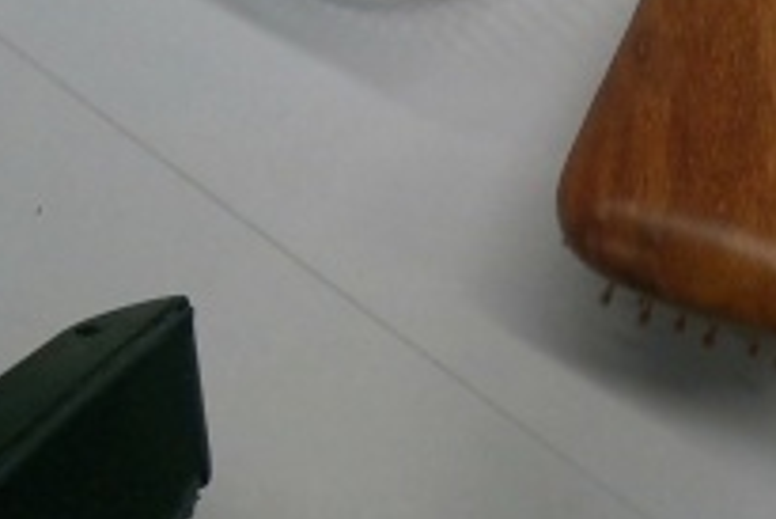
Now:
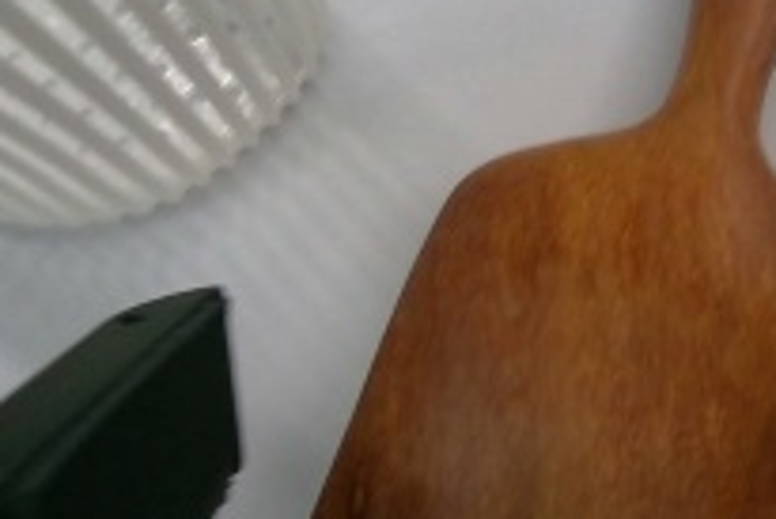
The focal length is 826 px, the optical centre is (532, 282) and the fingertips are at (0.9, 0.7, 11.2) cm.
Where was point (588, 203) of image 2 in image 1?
out of view
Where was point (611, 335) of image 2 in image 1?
out of view
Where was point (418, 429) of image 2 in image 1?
[677, 14]
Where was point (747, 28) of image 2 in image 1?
out of view
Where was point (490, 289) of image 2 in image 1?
out of view
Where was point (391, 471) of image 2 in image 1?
[662, 34]
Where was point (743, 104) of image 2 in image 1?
out of view
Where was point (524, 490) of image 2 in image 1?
[751, 33]
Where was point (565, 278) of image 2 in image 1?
out of view
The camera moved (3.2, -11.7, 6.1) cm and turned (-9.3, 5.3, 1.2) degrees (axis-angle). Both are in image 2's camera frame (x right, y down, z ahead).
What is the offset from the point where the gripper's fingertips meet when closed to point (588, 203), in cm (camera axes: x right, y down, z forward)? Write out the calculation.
In image 1: out of view, so can't triangulate
Estimated depth ≈ 13.7 cm
Right of the camera = (x - centre x) · depth / focal length = (588 - 532) · 13.7 / 826 = 0.9 cm
Down from the camera = (y - centre y) · depth / focal length = (203 - 282) · 13.7 / 826 = -1.3 cm
From the fingertips = (right, down, depth) - fingertips = (0.9, -1.3, 13.7) - (0.9, 0.7, 11.2) = (0.0, -2.0, 2.5) cm
If I closed now, would that point be between the fingertips? no
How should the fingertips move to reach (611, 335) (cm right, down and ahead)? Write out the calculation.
In image 1: out of view, so can't triangulate
Estimated depth ≈ 12.7 cm
Right of the camera = (x - centre x) · depth / focal length = (611 - 532) · 12.7 / 826 = 1.2 cm
Down from the camera = (y - centre y) · depth / focal length = (335 - 282) · 12.7 / 826 = 0.8 cm
From the fingertips = (right, down, depth) - fingertips = (1.2, 0.8, 12.7) - (0.9, 0.7, 11.2) = (0.3, 0.1, 1.5) cm
If I closed now, would that point be between the fingertips? maybe
